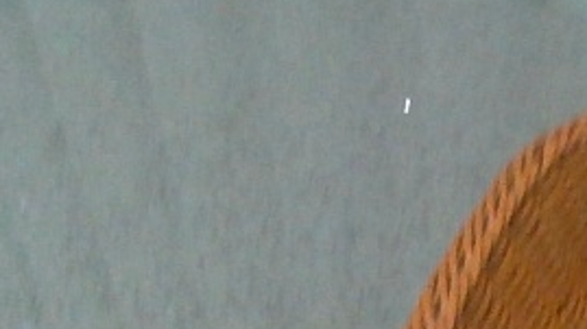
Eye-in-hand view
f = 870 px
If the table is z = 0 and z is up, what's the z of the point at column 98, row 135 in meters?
0.000 meters.
